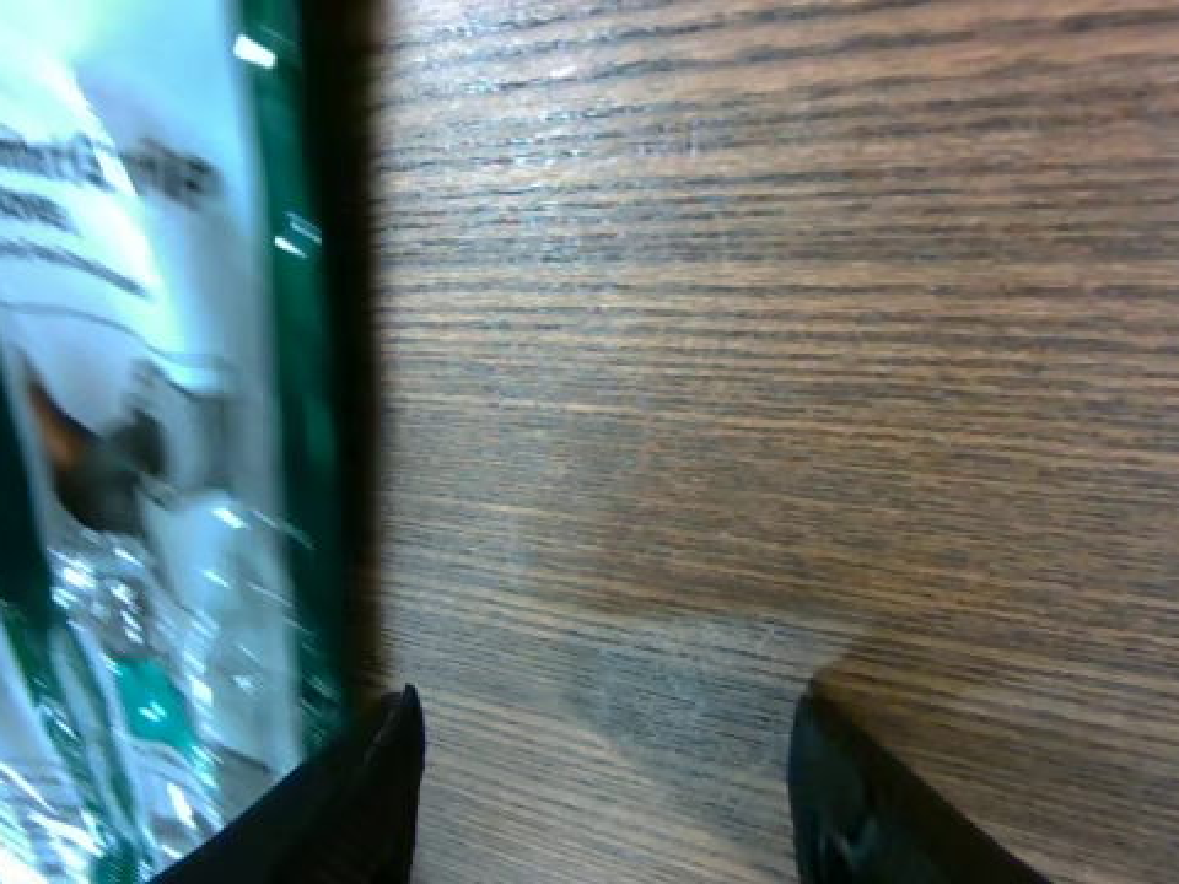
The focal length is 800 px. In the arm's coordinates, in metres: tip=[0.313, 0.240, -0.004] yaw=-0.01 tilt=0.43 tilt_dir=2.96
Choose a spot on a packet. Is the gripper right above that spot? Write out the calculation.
Packet: pixel (79, 330)
Going straight down, the gripper lands at: (642, 678)
Offset right in the image ≈ -0.085 m
Offset up in the image ≈ 0.040 m
Image right, in the arm's axes = (cos(yaw), sin(yaw)) = (cos(-0.01), sin(-0.01)) = (1.000, -0.010)
Image up, in the arm's axes = (-sin(yaw), cos(yaw)) = (0.010, 1.000)
Move = offset right × image right + offset up × image up = -0.085 × (1.000, -0.010) + 0.040 × (0.010, 1.000) = (-0.085, 0.041) m
Target = tip + move = (0.313, 0.240) + (-0.085, 0.041) = (0.228, 0.281) m
Distance to move = √((-0.085)² + 0.041²) = 0.094 m
Lined up (within 0.02 m)? 0.094 ≥ 0.02, so no
